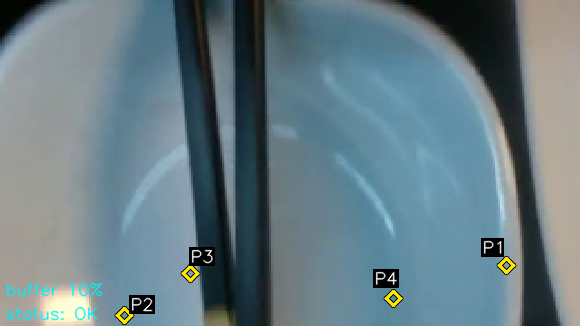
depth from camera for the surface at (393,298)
about 20.2 cm
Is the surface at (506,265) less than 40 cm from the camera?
yes
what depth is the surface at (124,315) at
about 21.7 cm
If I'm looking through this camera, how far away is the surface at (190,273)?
about 21.4 cm
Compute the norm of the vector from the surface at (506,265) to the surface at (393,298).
about 3.5 cm
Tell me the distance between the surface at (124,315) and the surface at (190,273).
about 2.0 cm
